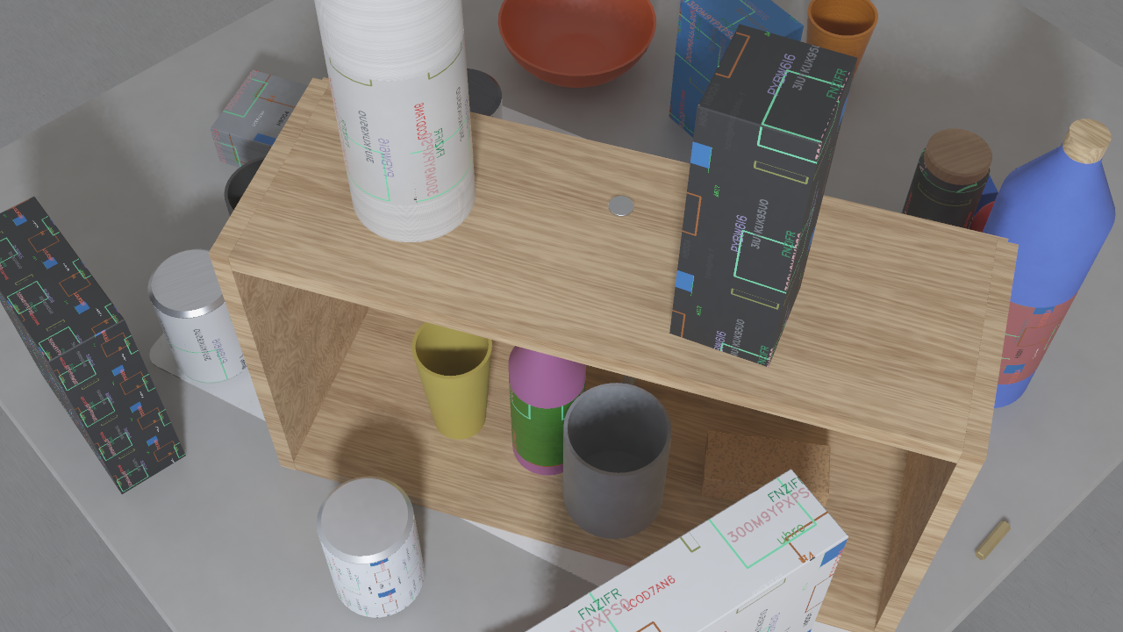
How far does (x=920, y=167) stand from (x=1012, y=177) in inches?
7.04

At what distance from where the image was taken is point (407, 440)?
1170mm

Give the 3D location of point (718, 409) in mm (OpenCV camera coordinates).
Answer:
(139, 83, 1189)

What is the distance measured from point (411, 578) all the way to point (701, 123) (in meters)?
0.50

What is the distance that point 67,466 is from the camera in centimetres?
117.1

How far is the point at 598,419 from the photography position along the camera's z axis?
1113 millimetres

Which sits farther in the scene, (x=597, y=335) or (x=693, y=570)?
(x=597, y=335)

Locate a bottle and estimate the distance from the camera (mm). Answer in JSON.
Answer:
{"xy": [541, 406], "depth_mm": 1059}

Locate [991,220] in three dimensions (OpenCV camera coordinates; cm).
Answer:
(34.2, -7.6, 106.6)

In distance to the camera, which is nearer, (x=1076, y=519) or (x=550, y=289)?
(x=550, y=289)

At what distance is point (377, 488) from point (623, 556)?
0.706 feet

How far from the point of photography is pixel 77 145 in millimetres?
1390

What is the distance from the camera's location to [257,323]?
100.3cm

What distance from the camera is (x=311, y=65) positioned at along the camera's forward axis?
1460 millimetres

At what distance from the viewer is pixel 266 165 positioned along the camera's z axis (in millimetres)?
973

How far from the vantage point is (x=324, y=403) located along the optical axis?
1.19 meters

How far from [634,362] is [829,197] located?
0.659 ft

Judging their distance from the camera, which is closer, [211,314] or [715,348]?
[715,348]
